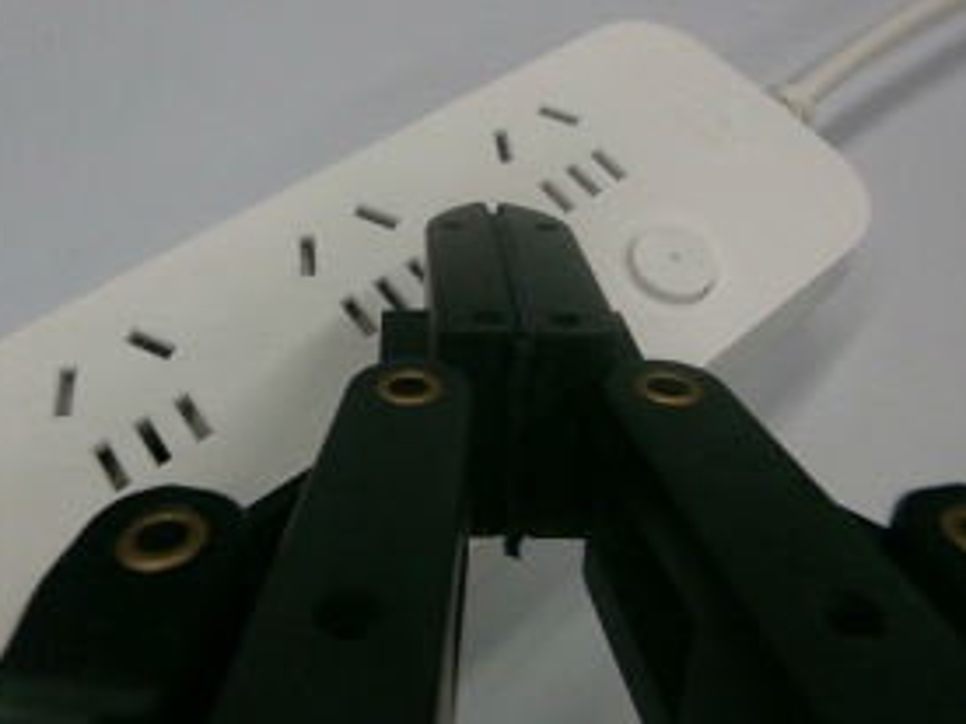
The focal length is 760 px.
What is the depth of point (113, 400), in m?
0.111
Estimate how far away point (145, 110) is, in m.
0.185
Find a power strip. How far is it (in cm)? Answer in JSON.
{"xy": [204, 358], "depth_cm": 11.5}
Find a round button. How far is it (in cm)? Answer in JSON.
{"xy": [670, 260], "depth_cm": 12.9}
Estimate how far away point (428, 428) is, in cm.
7.1
